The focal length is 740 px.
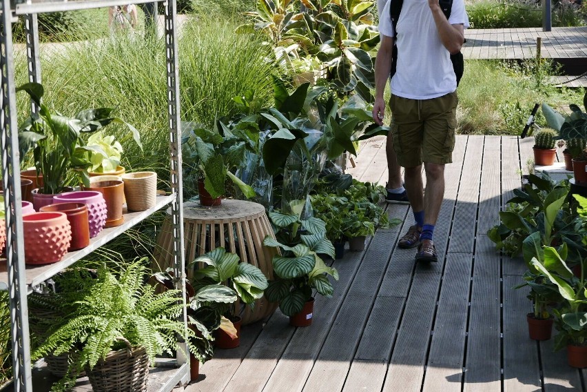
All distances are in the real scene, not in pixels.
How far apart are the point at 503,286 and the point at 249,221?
145 centimetres

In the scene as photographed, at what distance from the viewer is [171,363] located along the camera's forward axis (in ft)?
9.64

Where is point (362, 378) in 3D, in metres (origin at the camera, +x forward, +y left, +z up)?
(3.00, -0.28, -0.74)

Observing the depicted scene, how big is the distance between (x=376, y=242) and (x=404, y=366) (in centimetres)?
158

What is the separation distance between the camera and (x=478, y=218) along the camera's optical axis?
5.05 meters

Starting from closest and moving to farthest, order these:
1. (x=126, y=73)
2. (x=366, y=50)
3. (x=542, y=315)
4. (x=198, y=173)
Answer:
1. (x=542, y=315)
2. (x=198, y=173)
3. (x=126, y=73)
4. (x=366, y=50)

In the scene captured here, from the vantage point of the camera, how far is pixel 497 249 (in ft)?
14.4

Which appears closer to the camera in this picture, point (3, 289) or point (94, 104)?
point (3, 289)

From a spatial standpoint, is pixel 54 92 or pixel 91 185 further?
pixel 54 92

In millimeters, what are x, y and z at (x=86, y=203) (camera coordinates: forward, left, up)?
(2260, 631, -24)

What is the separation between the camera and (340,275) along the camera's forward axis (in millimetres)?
4098

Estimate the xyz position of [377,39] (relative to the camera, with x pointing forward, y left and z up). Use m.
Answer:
(6.91, -0.79, 1.46)

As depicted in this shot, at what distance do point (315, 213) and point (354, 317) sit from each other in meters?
0.97

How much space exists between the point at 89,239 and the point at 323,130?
7.22 feet

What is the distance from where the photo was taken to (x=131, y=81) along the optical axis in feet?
15.3

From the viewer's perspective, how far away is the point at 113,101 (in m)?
4.46

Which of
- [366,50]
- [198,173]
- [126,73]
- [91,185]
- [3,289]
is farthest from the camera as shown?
[366,50]

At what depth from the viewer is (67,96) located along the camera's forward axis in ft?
14.3

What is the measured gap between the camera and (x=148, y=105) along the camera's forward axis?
4.45 metres

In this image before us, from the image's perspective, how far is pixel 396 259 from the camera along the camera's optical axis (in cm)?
434

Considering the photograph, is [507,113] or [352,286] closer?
[352,286]

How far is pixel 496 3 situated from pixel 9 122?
18.2 metres

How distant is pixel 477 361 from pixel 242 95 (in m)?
2.66
